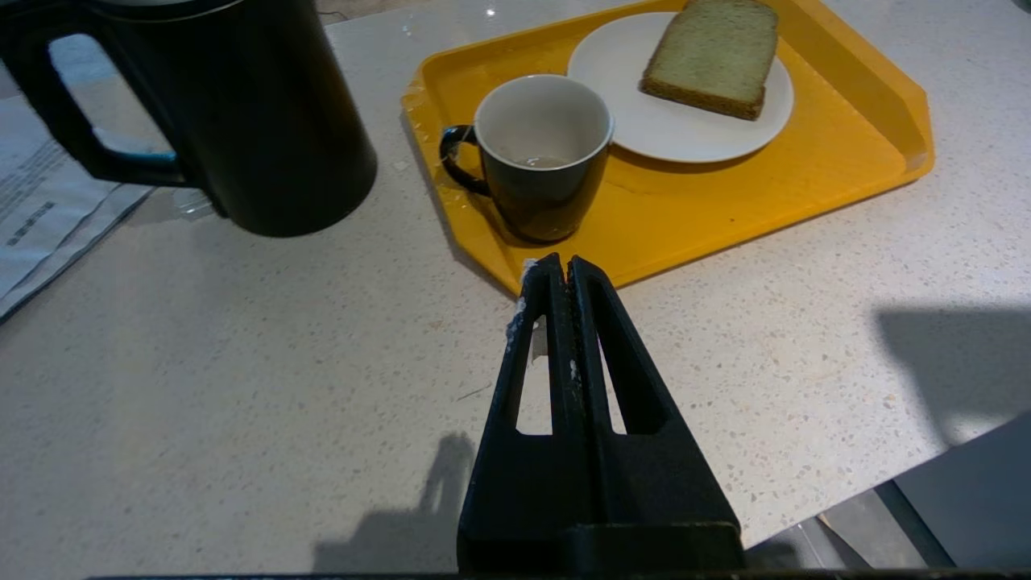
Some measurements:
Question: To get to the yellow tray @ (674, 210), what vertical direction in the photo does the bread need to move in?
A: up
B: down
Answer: B

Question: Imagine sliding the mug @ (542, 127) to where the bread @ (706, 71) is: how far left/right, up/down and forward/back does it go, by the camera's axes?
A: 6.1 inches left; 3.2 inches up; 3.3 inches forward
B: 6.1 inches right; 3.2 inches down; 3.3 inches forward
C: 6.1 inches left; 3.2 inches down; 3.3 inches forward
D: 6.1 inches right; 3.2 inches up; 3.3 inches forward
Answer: D

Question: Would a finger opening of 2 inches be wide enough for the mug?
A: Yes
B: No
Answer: B

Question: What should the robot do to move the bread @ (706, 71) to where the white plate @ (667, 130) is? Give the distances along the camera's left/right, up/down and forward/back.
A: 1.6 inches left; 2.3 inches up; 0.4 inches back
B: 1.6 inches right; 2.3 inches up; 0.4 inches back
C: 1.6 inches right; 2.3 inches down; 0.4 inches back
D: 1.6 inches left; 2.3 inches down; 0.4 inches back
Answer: D

